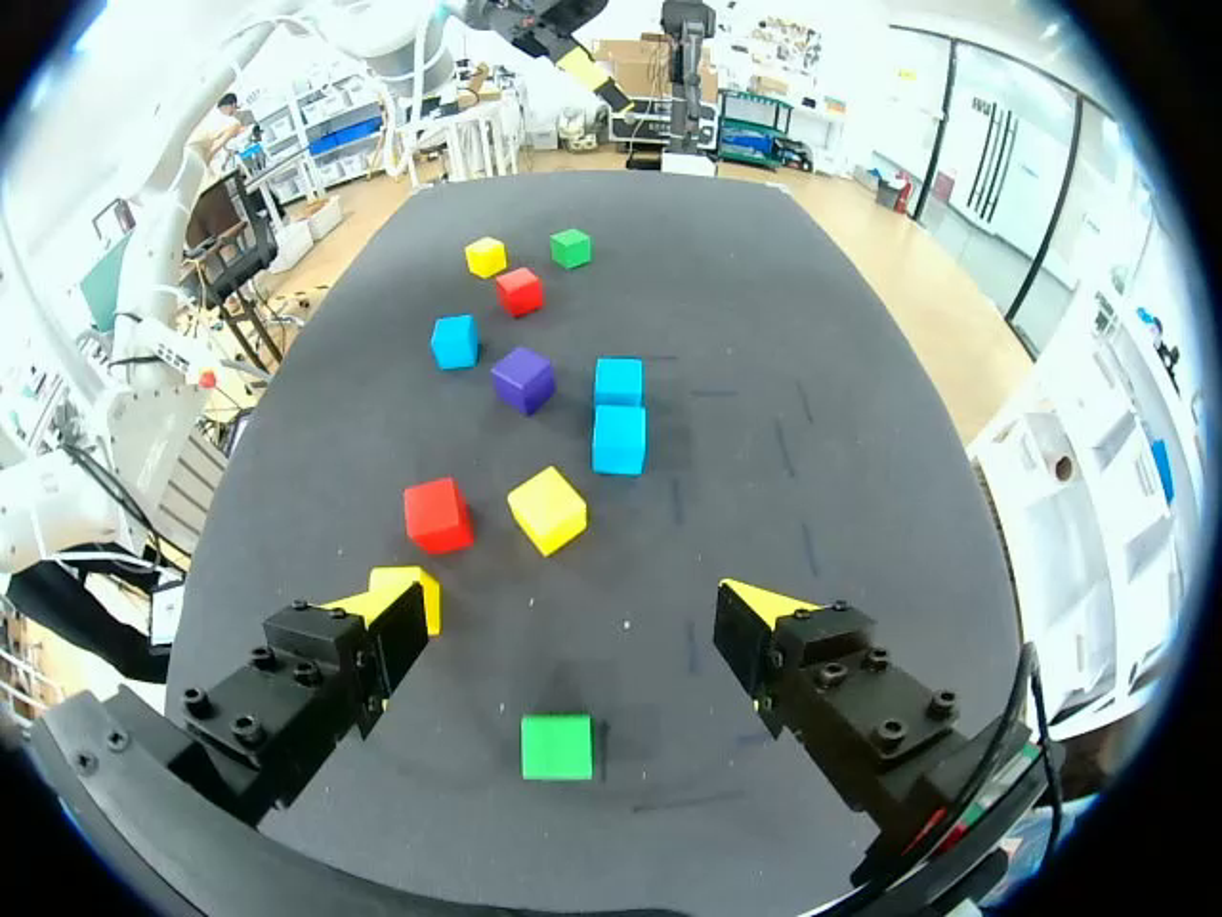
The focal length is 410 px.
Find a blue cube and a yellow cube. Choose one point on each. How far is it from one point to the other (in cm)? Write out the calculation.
Blue cube: at (621, 434), depth ≈ 23.3 cm
Yellow cube: at (545, 505), depth ≈ 20.7 cm
Offset in the image plane ≈ 5.6 cm
Depth offset = 23.3 - 20.7 = 2.6 cm
Distance = √(offset in the image plane² + depth offset²) = √(5.6² + 2.6²) = 6.2 cm
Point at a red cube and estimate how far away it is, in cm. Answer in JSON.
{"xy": [434, 507], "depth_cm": 20.8}
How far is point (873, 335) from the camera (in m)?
0.33
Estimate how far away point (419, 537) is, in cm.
20.1
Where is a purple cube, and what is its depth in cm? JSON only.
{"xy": [524, 377], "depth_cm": 26.0}
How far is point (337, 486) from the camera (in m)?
0.25
